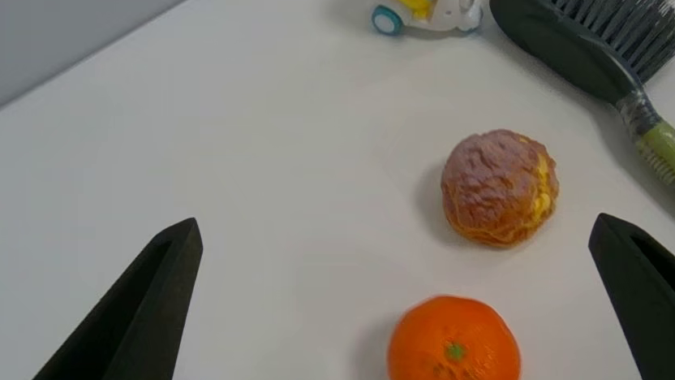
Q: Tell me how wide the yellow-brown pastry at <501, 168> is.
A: 73 mm
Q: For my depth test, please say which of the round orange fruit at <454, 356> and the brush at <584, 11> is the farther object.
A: the brush
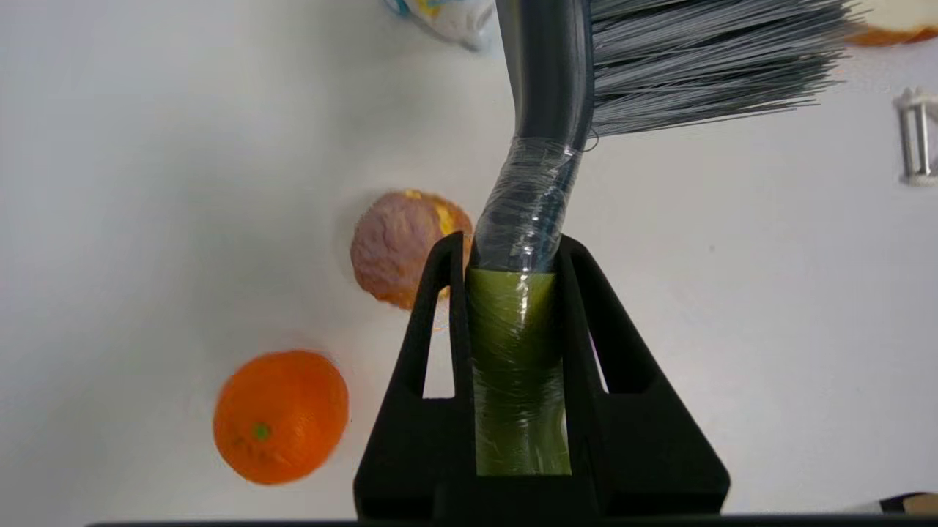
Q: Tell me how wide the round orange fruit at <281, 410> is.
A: 71 mm
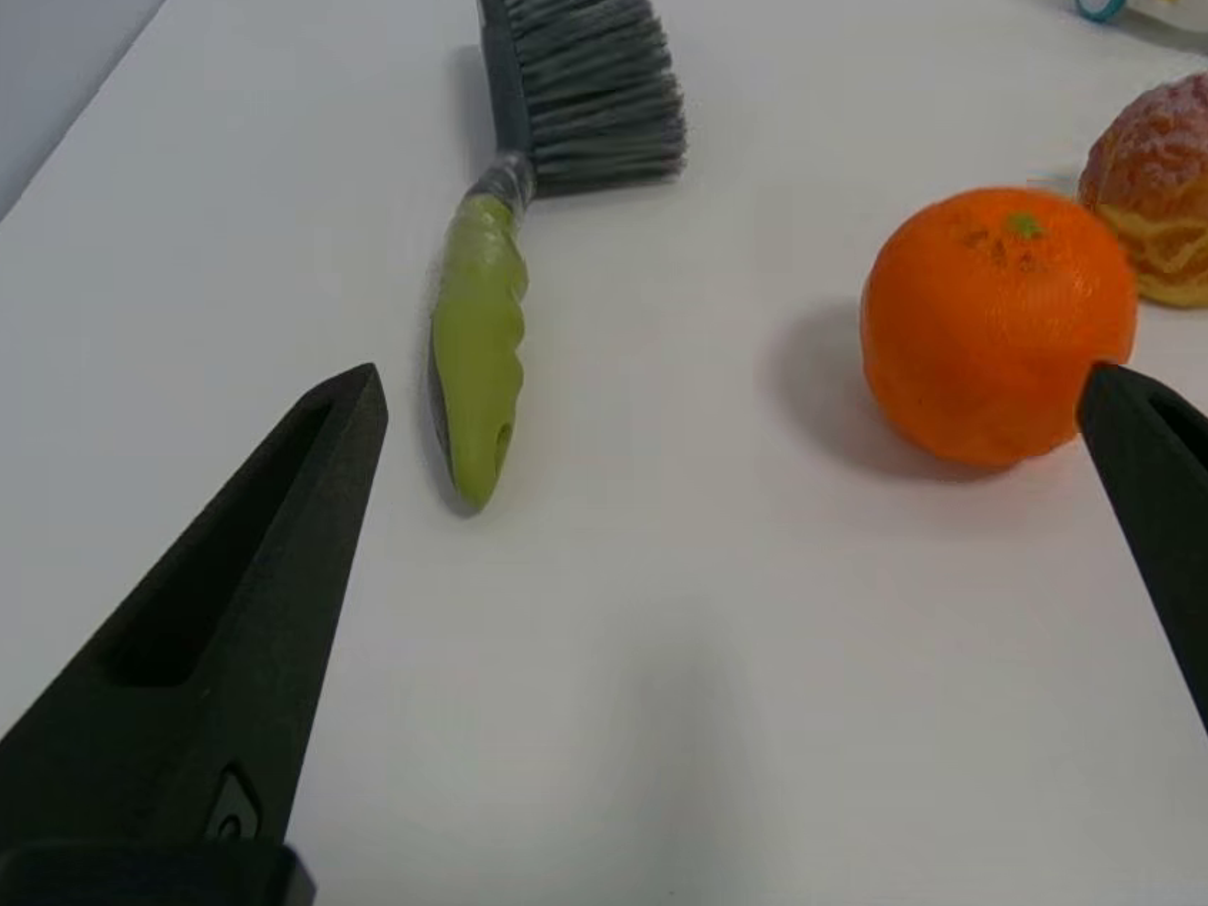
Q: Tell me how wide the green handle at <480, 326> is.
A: 25 mm
